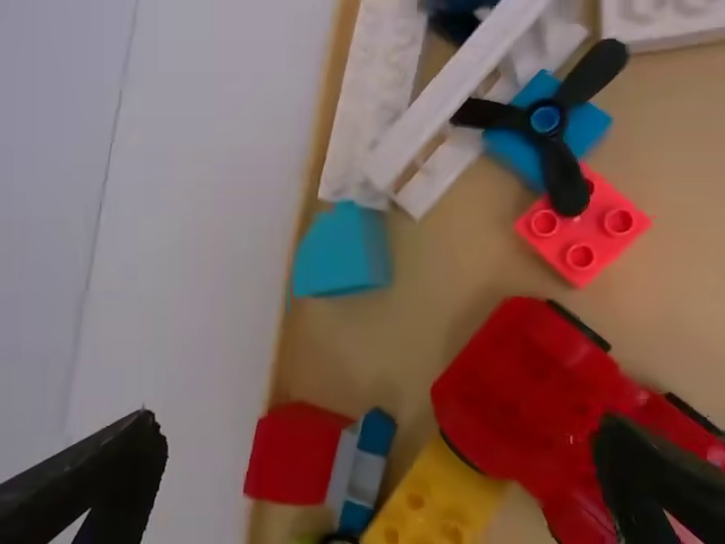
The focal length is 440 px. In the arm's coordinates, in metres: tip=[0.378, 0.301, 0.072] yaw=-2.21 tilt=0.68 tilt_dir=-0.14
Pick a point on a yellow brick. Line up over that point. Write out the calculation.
Yellow brick: pixel (436, 501)
Going straight down, the gripper lands at: (445, 394)
Gap right in the image ≈ -0.006 m
Gap up in the image ≈ -0.041 m
Image right, in the arm's axes = (cos(yaw), sin(yaw)) = (cos(-2.21), sin(-2.21)) = (-0.597, -0.803)
Image up, in the arm's axes = (-sin(yaw), cos(yaw)) = (0.803, -0.597)
Move = gap right * image right + gap up * image up = -0.006 * (-0.597, -0.803) + (-0.041) * (0.803, -0.597) = (-0.029, 0.029) m
New position = tip + move = (0.378, 0.301) + (-0.029, 0.029) = (0.349, 0.330) m
Length of the move = sqrt((-0.029)^2 + 0.029^2) = 0.041 m
Lined up before the move (within 0.02 m)? 0.041 >= 0.02, so no
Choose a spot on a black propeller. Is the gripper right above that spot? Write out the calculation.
Black propeller: pixel (549, 117)
Going straight down, the gripper lands at: (445, 394)
Gap right in the image ≈ 0.041 m
Gap up in the image ≈ 0.096 m
Image right, in the arm's axes = (cos(yaw), sin(yaw)) = (cos(-2.21), sin(-2.21)) = (-0.597, -0.803)
Image up, in the arm's axes = (-sin(yaw), cos(yaw)) = (0.803, -0.597)
Move = gap right * image right + gap up * image up = 0.041 * (-0.597, -0.803) + 0.096 * (0.803, -0.597) = (0.053, -0.090) m
New position = tip + move = (0.378, 0.301) + (0.053, -0.090) = (0.431, 0.211) m
Length of the move = sqrt(0.053^2 + (-0.090)^2) = 0.104 m
Lined up (within 0.02 m)? 0.104 >= 0.02, so no
